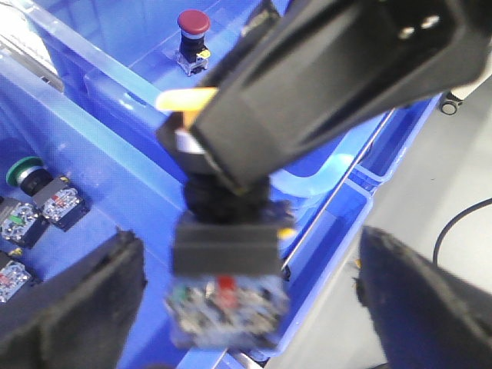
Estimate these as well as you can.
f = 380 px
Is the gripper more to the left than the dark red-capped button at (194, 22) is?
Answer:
No.
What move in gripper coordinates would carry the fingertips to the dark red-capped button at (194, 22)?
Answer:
6.0 centimeters left, 7.6 centimeters up, 41.9 centimeters forward.
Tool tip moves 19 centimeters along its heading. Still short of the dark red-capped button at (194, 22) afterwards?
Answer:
Yes.
